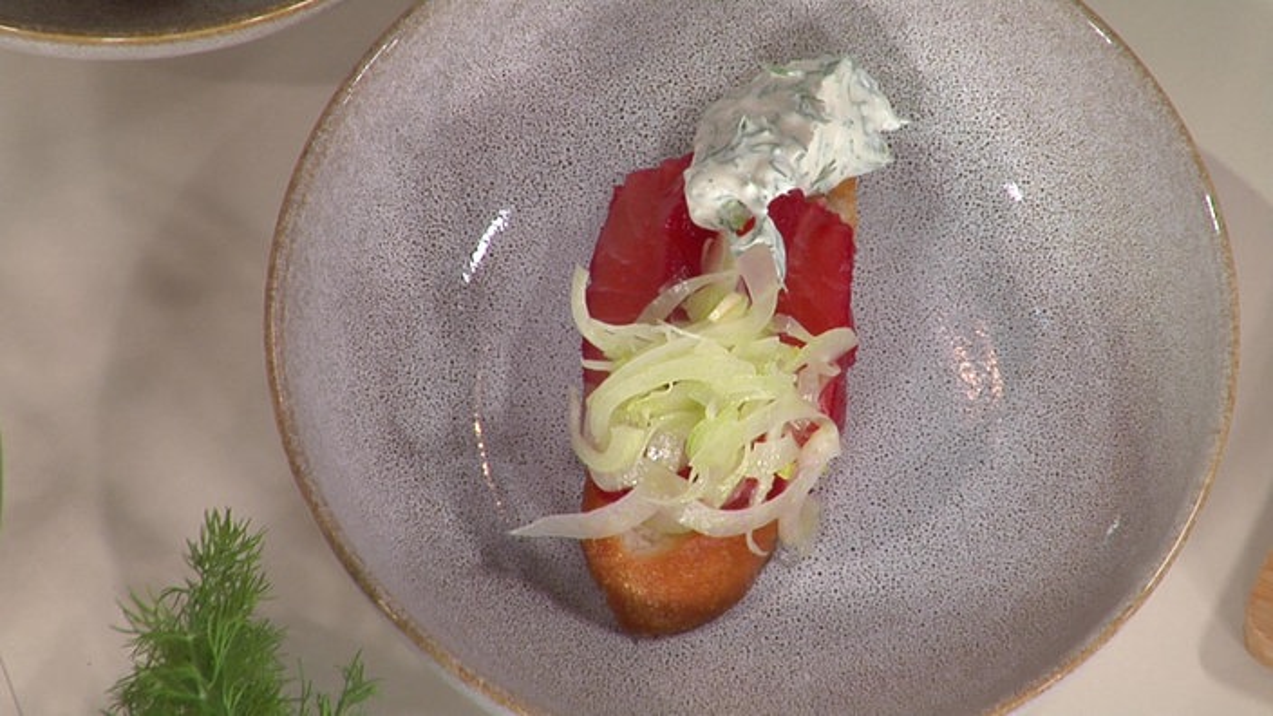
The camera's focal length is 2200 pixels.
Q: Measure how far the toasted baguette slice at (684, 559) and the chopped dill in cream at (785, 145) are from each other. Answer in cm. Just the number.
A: 10.5
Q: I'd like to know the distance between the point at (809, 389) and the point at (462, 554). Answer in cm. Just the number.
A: 9.6
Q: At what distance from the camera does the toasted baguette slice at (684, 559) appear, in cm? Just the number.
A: 53.9
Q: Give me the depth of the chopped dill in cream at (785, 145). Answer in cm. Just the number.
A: 54.0
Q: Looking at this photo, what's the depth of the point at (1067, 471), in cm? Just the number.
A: 56.5
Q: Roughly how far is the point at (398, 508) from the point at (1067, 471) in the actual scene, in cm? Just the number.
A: 17.2
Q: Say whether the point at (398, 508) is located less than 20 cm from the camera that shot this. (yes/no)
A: No
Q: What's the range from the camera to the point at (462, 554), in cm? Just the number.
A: 54.5
